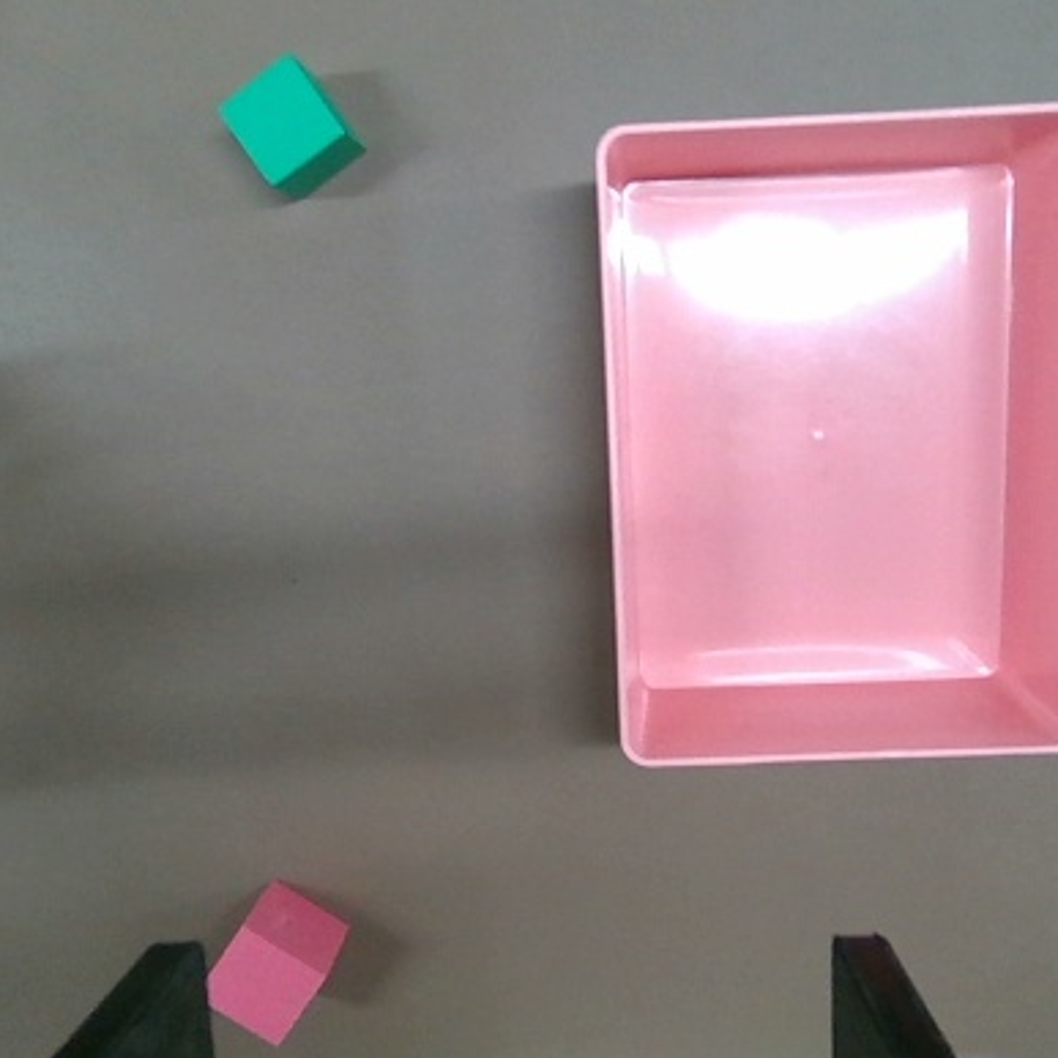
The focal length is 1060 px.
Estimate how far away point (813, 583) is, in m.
0.641
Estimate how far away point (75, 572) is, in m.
0.658
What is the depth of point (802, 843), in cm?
67.5
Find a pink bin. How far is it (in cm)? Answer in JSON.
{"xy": [854, 302], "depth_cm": 60.5}
